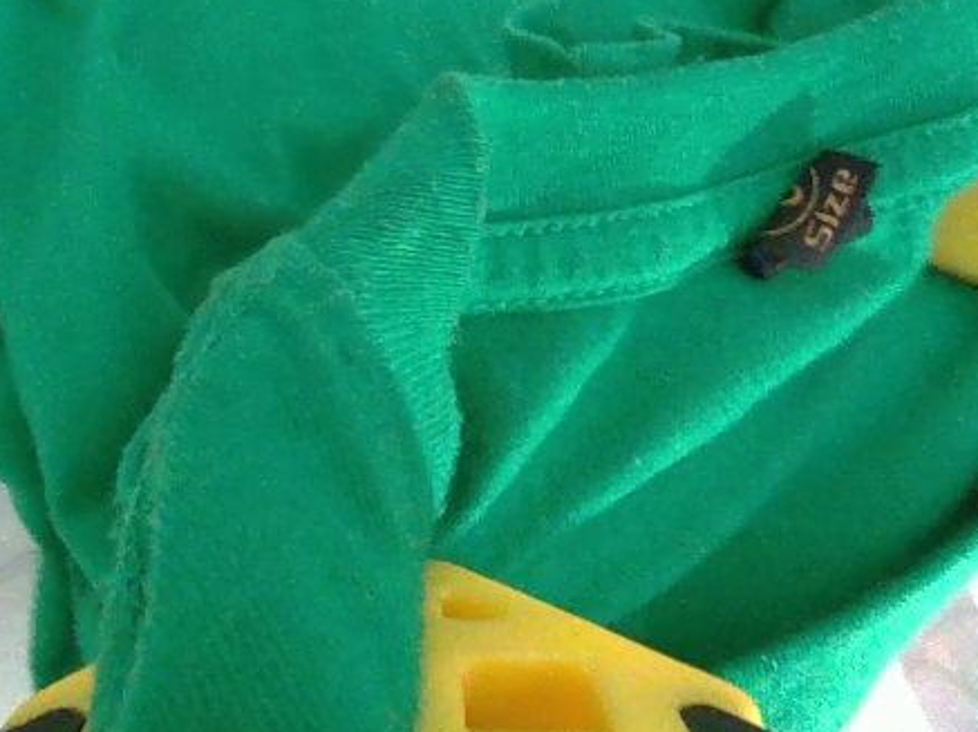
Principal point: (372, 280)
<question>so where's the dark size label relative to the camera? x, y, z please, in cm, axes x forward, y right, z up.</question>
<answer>10.7, 5.5, 0.8</answer>
